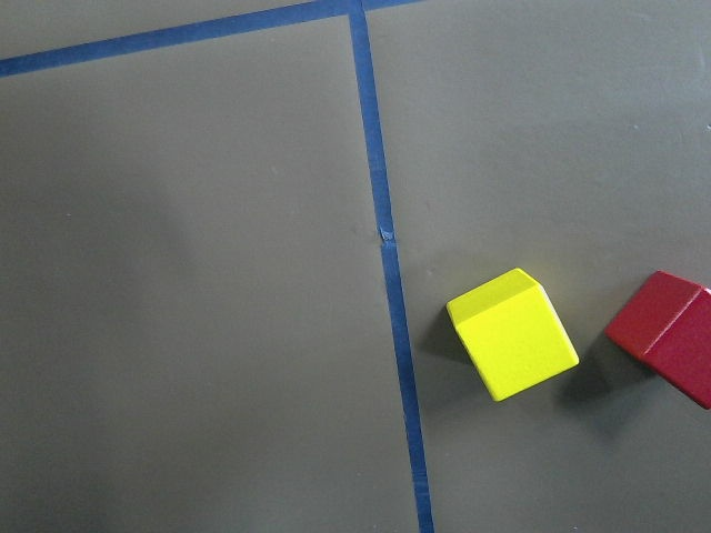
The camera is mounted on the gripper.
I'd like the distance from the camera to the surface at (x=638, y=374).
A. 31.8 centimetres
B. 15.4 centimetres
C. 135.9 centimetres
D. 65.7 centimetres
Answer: A. 31.8 centimetres
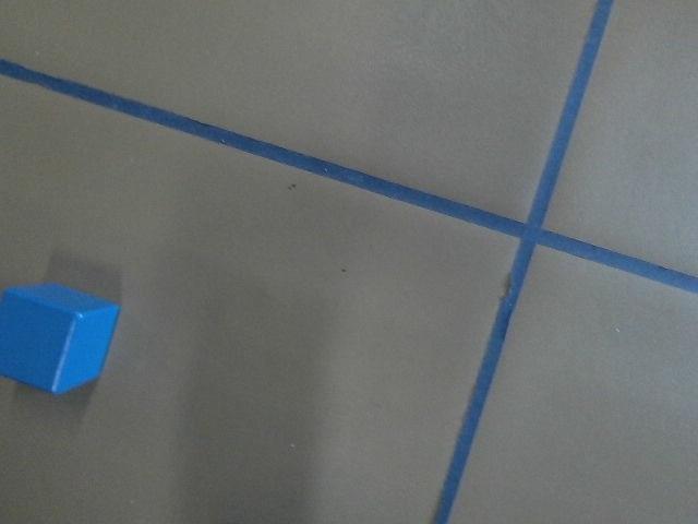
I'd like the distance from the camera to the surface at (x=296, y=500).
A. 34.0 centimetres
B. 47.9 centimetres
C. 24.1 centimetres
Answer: A. 34.0 centimetres
